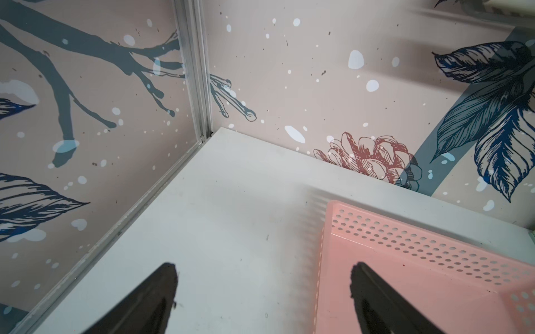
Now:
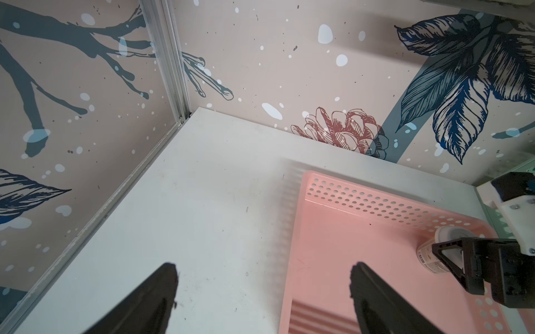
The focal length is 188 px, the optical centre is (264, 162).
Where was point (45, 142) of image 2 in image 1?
[72, 153]
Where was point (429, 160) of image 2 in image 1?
[470, 195]
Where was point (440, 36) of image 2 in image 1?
[484, 64]
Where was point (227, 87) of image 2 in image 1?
[251, 108]
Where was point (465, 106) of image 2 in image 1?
[513, 138]
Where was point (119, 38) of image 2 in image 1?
[154, 59]
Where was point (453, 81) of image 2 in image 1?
[499, 110]
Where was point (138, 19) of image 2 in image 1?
[173, 42]
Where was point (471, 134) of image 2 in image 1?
[522, 169]
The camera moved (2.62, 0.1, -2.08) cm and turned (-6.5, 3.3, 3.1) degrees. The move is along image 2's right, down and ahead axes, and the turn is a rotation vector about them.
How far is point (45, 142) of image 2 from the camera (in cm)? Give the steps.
Same point in image 1: (72, 153)
Lens distortion: small
With the camera's turn undone = (72, 153) rotated by (6.5, -3.3, -3.1) degrees = (46, 142)
Shift in x = 46 - 45 = 1 px, too small to triangulate
Depth ≈ 28.6 cm
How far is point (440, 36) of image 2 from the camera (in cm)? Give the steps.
Same point in image 1: (484, 64)
Lens distortion: small, but non-square pixels can throw off triangulation
Depth ≈ 33.7 cm
